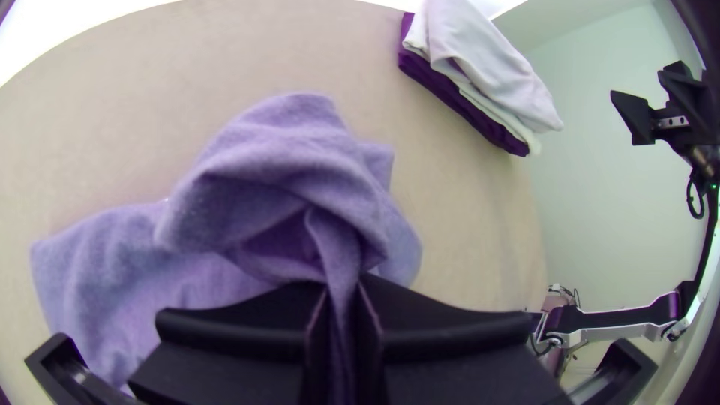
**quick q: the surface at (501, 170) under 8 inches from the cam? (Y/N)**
N

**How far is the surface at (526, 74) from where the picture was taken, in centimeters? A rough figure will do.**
The surface at (526, 74) sits about 31 centimeters away.

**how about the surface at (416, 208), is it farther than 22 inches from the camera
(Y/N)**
N

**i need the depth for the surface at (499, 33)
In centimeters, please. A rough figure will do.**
About 28 centimeters from the camera.

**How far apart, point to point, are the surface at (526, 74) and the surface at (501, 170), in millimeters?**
Around 195 millimeters, point to point.

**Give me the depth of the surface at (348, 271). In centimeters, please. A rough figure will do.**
Estimated at 9 centimeters.

